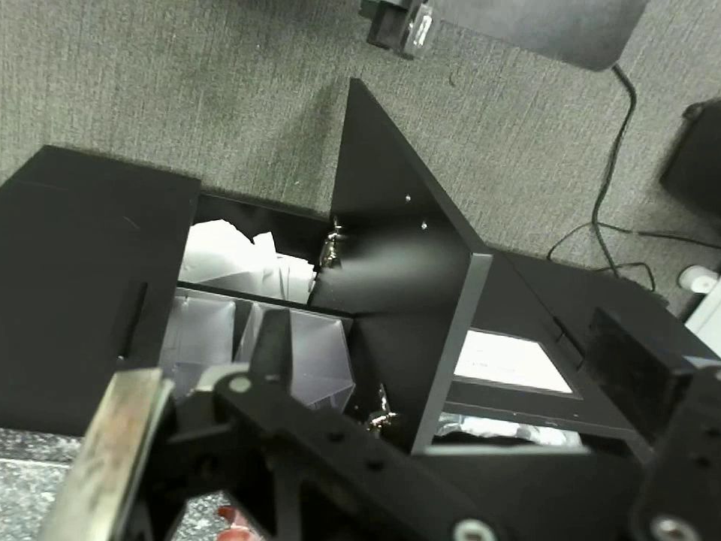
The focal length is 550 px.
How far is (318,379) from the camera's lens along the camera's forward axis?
2.752 feet

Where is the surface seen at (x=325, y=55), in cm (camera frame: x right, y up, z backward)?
(-7.6, 46.0, -118.2)

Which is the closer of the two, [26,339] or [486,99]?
[26,339]

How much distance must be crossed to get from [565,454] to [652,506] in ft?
0.079

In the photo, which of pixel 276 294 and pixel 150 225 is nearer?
pixel 150 225

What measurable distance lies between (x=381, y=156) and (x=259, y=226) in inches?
19.46

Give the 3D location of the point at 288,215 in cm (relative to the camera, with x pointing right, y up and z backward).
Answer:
(-16.6, 12.6, -125.1)

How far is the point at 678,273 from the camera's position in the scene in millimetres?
1650

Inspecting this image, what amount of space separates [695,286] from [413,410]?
1382mm

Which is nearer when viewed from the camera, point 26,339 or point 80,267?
point 26,339

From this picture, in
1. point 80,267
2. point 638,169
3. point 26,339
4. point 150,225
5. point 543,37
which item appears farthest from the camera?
point 638,169

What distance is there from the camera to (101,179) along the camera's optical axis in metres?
1.059

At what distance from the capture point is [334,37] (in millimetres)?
1167

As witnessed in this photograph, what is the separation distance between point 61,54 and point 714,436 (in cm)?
128.6

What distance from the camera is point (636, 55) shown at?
4.264ft

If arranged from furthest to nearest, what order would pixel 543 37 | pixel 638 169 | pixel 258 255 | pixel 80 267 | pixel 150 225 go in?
pixel 638 169 → pixel 258 255 → pixel 150 225 → pixel 80 267 → pixel 543 37

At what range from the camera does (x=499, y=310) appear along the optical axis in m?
1.130

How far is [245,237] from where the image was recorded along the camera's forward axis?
1.186 meters

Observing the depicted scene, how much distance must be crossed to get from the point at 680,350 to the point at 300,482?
1.363 m

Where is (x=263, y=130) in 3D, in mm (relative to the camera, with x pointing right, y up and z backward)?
(-218, 316, -1240)

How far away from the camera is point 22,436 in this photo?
508 mm

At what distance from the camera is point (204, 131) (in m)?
1.221

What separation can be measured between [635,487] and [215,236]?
1.142m
